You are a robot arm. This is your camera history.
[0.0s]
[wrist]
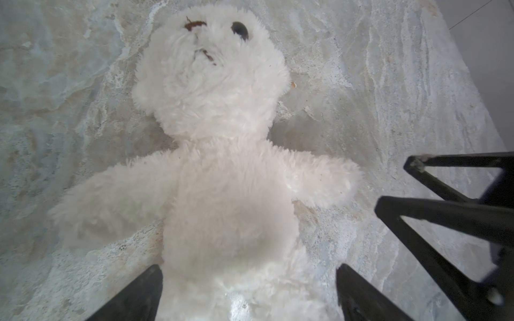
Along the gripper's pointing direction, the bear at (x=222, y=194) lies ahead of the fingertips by 0.043 m.
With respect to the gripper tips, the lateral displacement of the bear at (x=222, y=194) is 0.016 m to the left.
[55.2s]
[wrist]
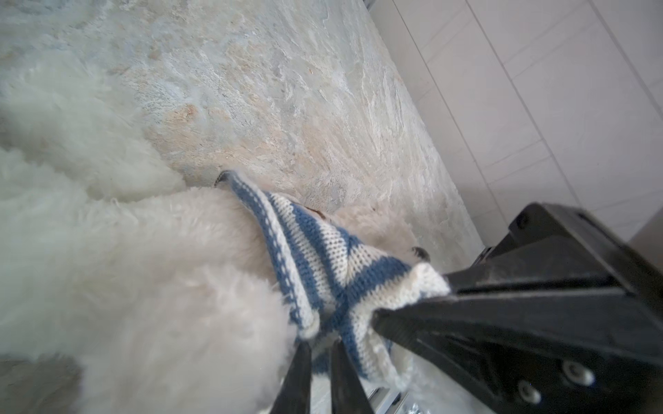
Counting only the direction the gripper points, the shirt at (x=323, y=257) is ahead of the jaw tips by 0.015 m.
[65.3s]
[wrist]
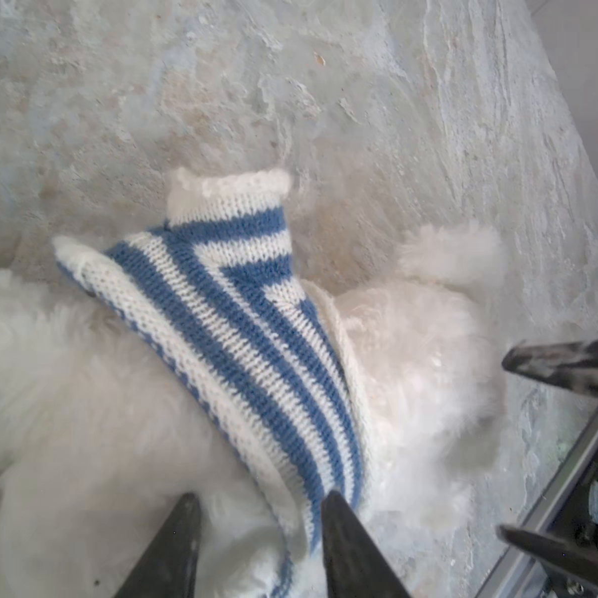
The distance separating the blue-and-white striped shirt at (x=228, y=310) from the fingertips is 0.054 m.
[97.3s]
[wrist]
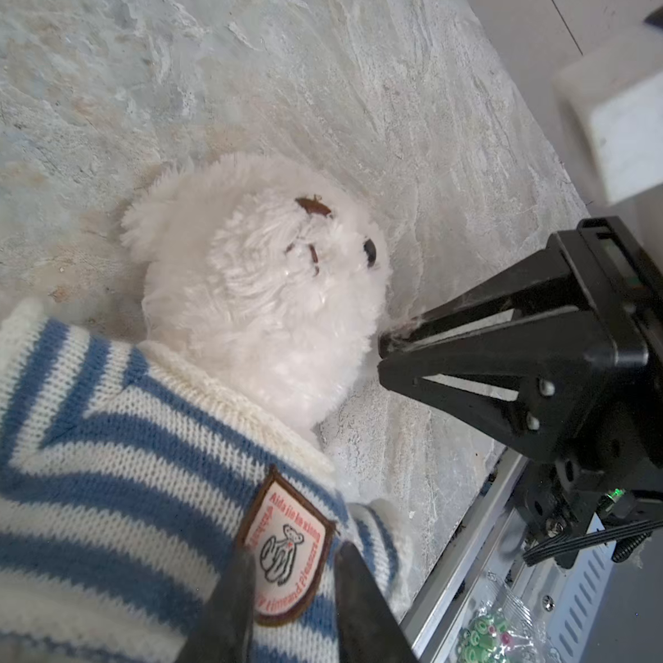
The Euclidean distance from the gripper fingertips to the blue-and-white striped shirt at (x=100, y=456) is 0.063 m.
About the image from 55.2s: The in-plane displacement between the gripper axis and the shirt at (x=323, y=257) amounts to 0.002 m to the right and 0.033 m up.
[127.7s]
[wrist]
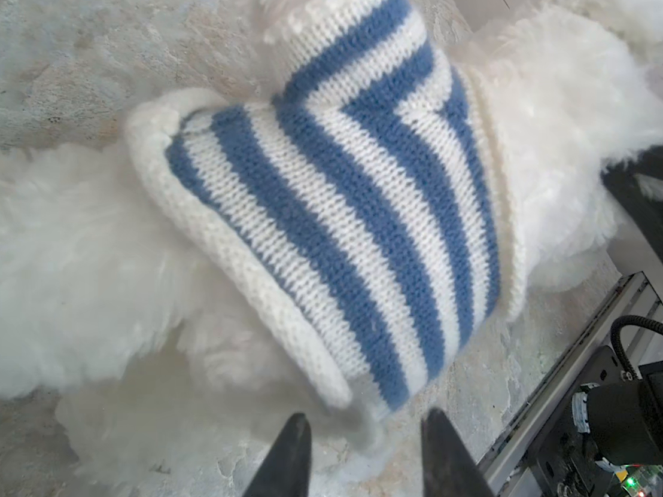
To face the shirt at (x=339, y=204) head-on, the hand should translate 0.005 m to the left and 0.043 m up.
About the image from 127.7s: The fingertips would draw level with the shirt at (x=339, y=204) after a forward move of 0.026 m.
